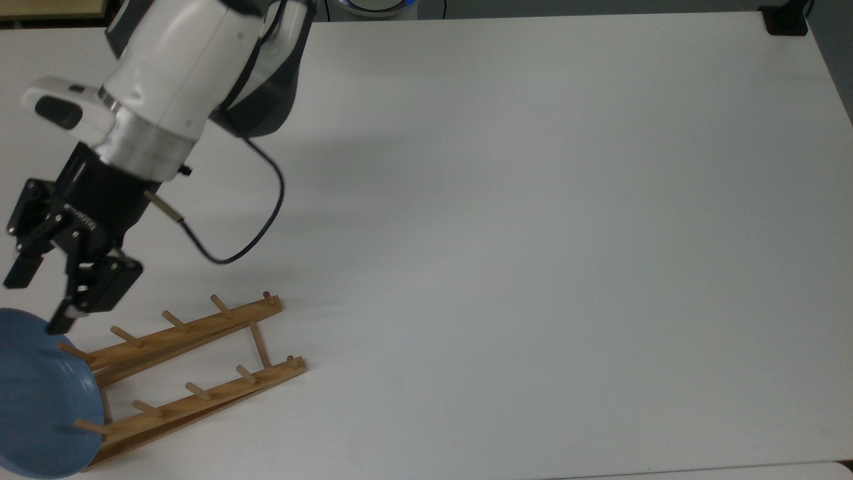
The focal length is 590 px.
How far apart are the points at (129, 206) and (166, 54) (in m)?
0.137
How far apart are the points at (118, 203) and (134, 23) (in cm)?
15.4
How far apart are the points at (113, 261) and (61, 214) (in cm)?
6.3
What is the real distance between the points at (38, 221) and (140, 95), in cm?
19.4
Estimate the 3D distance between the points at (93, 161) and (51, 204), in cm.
8.5
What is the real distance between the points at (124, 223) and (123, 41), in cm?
15.6
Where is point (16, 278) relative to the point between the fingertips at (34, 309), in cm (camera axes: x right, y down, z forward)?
-1.8, -2.9, 0.2
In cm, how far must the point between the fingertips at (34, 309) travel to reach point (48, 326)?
3.6
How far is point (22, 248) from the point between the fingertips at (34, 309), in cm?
5.8
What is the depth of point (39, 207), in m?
0.556
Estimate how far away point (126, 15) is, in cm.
51.0
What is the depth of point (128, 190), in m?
0.508
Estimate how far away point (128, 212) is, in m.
0.520
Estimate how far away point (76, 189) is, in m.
0.498
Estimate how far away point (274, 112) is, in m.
0.608
